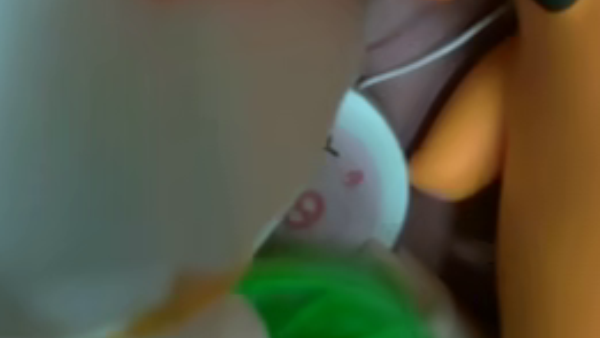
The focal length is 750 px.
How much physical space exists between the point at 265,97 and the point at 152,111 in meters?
0.013

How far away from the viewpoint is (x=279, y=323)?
0.135 metres

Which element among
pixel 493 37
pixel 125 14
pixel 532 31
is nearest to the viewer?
pixel 125 14

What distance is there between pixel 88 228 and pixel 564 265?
73 millimetres

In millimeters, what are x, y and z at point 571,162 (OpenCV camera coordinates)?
(40, -1, 110)

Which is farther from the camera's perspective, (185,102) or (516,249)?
(516,249)

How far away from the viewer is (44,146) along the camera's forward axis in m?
0.076

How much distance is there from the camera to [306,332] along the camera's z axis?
135 mm

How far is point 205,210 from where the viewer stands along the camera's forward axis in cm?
8.6

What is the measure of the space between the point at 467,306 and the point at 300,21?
93 millimetres

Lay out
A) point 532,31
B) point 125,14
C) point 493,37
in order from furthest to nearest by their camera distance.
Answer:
point 493,37 > point 532,31 > point 125,14

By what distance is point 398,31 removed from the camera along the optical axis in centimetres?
14.6

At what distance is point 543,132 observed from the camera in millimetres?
114

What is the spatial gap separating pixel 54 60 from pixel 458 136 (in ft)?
0.280

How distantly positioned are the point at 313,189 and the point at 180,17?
7.4cm

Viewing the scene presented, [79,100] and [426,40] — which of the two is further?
[426,40]

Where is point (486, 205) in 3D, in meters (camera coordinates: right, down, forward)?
(0.039, 0.008, 0.154)

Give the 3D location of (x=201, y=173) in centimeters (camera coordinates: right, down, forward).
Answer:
(-1.1, 0.1, 8.4)

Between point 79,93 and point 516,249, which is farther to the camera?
point 516,249

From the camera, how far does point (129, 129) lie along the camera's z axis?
0.079m

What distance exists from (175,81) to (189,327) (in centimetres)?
3.2

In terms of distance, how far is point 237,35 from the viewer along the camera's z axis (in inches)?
3.18

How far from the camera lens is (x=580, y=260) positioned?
112 millimetres
